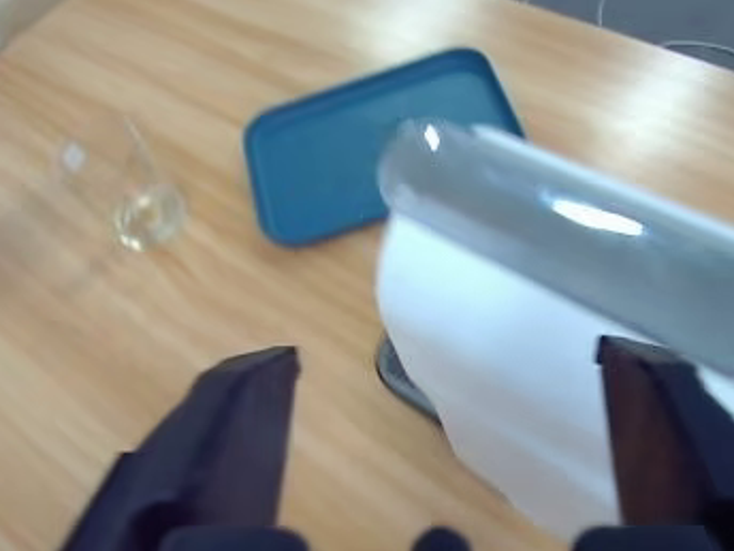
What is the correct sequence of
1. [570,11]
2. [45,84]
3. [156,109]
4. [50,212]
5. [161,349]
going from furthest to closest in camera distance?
1. [570,11]
2. [45,84]
3. [156,109]
4. [50,212]
5. [161,349]

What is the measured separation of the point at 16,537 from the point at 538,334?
0.429m

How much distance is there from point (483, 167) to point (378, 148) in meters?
0.352

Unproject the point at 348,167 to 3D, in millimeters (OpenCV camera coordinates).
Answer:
(-14, -93, 590)

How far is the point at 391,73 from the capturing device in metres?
0.634

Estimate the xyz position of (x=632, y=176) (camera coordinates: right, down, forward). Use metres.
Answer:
(0.213, -0.080, 0.507)

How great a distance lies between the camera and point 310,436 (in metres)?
0.449

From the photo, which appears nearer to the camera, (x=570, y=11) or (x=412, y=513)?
(x=412, y=513)

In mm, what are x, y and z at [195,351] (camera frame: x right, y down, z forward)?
(-135, 61, 519)

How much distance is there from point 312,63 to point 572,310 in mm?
532

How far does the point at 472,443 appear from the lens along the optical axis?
340mm

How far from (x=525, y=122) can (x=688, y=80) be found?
143 millimetres

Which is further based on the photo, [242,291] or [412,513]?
[242,291]

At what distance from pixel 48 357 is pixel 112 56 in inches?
14.74

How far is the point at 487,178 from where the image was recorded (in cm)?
24.7

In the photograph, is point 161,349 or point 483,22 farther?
point 483,22

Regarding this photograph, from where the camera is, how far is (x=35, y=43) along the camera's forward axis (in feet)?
2.726

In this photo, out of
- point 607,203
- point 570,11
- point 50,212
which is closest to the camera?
point 607,203

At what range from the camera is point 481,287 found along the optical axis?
0.774ft

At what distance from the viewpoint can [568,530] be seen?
333mm

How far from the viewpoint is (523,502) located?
35.6 centimetres

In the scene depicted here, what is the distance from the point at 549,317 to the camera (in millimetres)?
219

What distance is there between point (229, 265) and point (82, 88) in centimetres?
32.4
